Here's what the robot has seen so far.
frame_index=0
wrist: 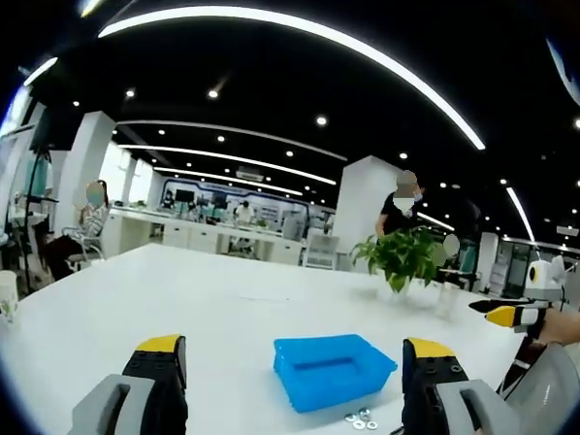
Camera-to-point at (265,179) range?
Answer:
Approximately 5.29 m
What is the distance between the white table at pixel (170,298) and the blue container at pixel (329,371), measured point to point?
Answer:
Approximately 0.41 m
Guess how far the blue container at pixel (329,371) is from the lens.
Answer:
Approximately 0.27 m
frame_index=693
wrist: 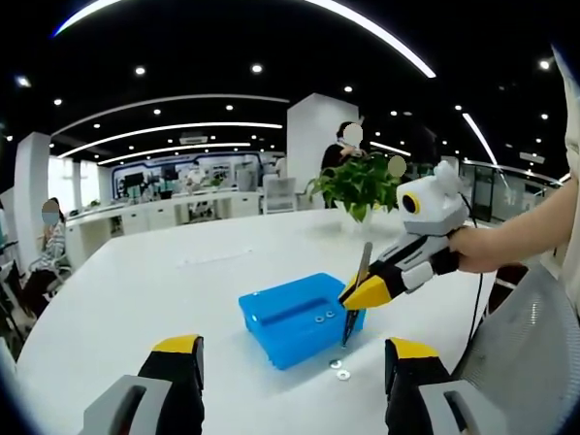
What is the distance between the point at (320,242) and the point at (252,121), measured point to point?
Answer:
Approximately 4.66 m
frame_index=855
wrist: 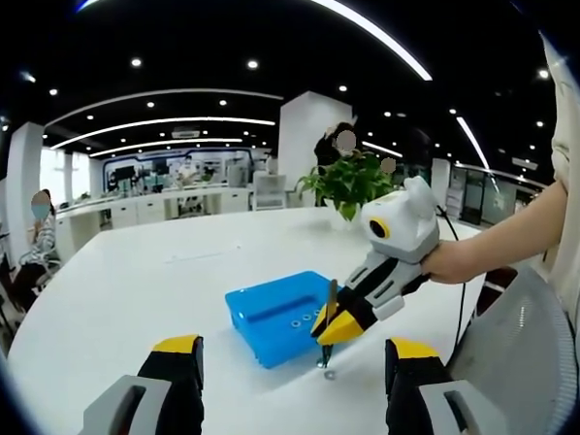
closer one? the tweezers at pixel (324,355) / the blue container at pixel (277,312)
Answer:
The tweezers
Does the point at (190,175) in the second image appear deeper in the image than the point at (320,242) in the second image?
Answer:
Yep
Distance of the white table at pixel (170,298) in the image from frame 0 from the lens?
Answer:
Approximately 0.42 m
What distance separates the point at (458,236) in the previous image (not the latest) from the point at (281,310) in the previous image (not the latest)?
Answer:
Approximately 0.28 m
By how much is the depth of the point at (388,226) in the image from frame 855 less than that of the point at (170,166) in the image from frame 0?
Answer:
5.05 m
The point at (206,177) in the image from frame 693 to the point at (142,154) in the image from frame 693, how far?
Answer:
Approximately 2.13 m
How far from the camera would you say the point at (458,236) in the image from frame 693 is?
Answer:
Approximately 0.17 m
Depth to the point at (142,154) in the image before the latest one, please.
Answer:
Approximately 4.42 m
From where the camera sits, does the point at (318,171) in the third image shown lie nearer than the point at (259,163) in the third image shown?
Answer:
Yep
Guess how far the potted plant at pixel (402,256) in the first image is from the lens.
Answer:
Approximately 0.64 m
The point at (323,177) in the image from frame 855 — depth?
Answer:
Approximately 0.79 m
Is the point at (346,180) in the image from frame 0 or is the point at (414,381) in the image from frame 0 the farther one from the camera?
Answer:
The point at (346,180) in the image from frame 0
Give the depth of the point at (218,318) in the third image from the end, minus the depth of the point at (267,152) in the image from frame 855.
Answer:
-4.67 m
